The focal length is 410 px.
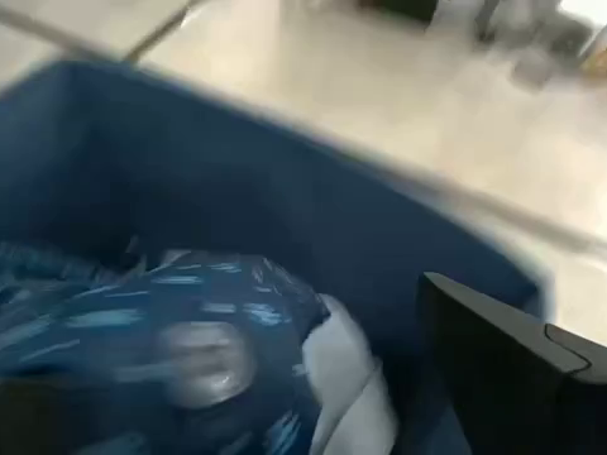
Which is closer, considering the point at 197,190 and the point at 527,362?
the point at 527,362

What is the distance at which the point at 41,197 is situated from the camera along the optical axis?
32.7 cm

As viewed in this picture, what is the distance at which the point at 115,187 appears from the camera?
1.335 feet

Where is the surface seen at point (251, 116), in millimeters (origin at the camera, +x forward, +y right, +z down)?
(317, -41, -85)

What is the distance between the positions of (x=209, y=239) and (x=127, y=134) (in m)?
0.127

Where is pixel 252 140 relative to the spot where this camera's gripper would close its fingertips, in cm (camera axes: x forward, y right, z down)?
(21.8, -4.8, -8.8)

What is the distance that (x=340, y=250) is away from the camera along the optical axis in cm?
35.6

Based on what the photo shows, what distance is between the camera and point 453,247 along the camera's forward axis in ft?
0.968

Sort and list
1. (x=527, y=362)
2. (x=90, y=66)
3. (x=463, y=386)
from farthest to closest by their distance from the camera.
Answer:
(x=90, y=66)
(x=463, y=386)
(x=527, y=362)

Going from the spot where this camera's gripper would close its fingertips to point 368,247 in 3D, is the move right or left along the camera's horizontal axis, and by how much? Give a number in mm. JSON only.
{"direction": "right", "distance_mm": 46}

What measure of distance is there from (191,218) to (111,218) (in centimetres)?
8.5

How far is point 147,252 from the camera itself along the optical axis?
46.7 cm

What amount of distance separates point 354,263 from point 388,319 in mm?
64

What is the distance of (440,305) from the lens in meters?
0.093

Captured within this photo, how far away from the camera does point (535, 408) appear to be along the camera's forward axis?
0.065m

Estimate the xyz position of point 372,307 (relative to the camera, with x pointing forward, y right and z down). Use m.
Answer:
(0.379, 0.063, 0.073)

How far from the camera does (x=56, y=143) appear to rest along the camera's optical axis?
32.9 cm

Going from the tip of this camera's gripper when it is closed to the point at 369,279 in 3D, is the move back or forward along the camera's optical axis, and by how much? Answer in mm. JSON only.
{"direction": "forward", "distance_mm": 250}

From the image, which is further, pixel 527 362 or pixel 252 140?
pixel 252 140

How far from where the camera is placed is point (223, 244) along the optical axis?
0.419m

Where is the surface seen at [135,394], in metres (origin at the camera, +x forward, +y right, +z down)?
(0.061, -0.025, 0.025)

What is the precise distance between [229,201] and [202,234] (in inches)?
2.47

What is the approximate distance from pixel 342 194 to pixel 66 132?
23.4cm

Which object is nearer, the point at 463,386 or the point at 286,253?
the point at 463,386

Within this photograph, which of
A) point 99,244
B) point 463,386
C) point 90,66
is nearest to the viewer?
point 463,386

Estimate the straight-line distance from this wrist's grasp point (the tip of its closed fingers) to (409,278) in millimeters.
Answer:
240

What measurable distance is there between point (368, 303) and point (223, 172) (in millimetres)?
176
